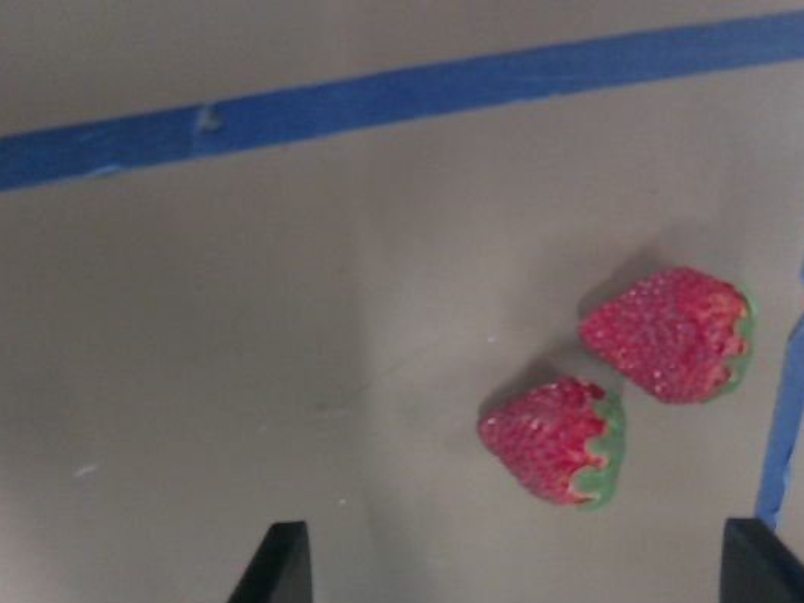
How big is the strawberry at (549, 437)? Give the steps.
Physical size: about 3.6 cm
Edges: (480, 420), (622, 455)
Size in pixels = sqrt((622 - 480)^2 + (455 - 420)^2) = 146 px
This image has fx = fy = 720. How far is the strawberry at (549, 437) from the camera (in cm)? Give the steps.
Depth = focal length * physical size / size in pixels = 720 * 3.6 / 146 = 17.8 cm
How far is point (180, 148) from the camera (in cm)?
13.6
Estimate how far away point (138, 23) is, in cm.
12.4
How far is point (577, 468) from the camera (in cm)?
16.4
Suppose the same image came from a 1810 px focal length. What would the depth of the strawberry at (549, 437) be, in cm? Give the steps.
Depth = focal length * physical size / size in pixels = 1810 * 3.6 / 146 = 44.6 cm
